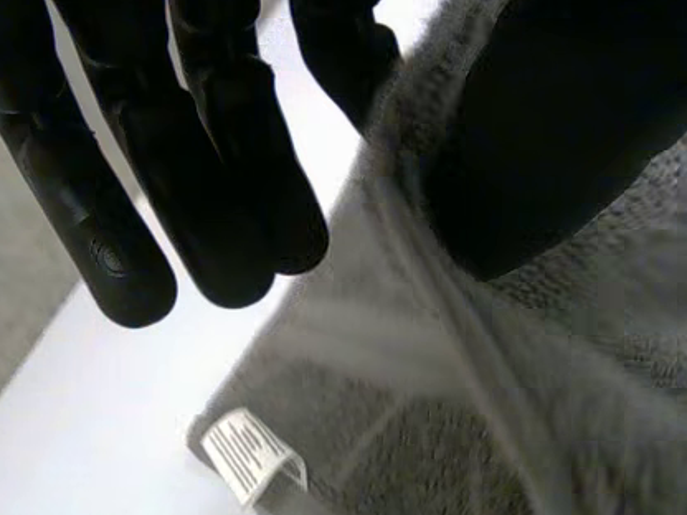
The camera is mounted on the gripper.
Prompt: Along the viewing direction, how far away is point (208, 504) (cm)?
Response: The depth is 29.8 centimetres.

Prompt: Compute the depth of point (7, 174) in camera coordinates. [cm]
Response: Somewhere near 55.6 centimetres.

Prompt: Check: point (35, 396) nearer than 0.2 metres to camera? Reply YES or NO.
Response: NO.

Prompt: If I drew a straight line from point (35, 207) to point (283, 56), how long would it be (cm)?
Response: About 25.8 centimetres apart.

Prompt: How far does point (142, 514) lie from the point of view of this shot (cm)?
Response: Somewhere near 32.6 centimetres.

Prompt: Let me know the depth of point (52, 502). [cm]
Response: About 39.4 centimetres.

